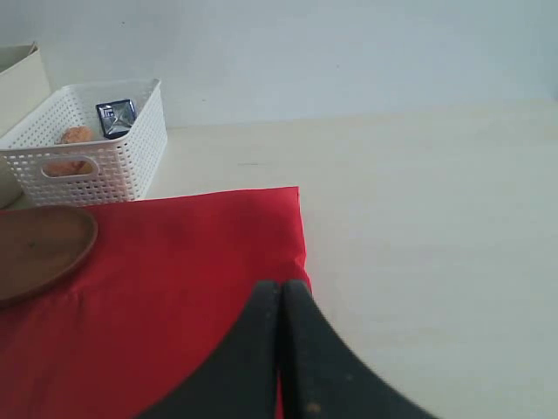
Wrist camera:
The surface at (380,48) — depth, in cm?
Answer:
63.1 cm
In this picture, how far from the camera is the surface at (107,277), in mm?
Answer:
390 mm
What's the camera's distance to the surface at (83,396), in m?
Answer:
0.291 m
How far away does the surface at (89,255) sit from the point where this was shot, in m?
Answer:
0.416 m
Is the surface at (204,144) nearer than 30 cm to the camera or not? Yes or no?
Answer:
No
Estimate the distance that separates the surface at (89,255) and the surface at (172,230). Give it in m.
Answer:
0.080 m
